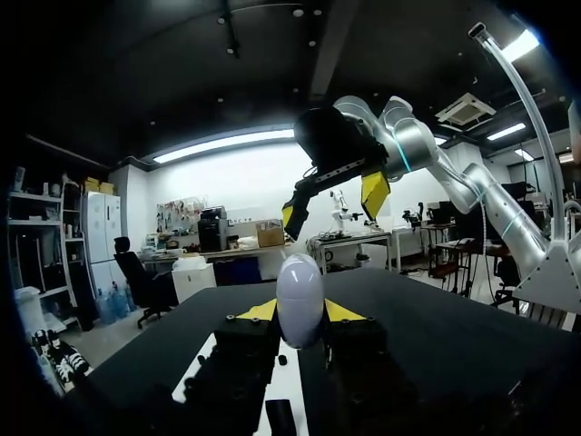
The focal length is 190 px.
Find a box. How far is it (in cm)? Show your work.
Pixel: (269, 231)
Edges: (268, 219), (272, 246)
Size in the image = √((272 - 268)² + (246 - 219)²) = 27 px
True size ≈ 34.2 cm
Distance from the camera = focal length × true size / size in the image = 190 × 34.2 / 27 = 240.7 cm
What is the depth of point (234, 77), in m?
2.011
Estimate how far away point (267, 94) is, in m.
2.506
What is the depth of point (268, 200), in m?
3.039
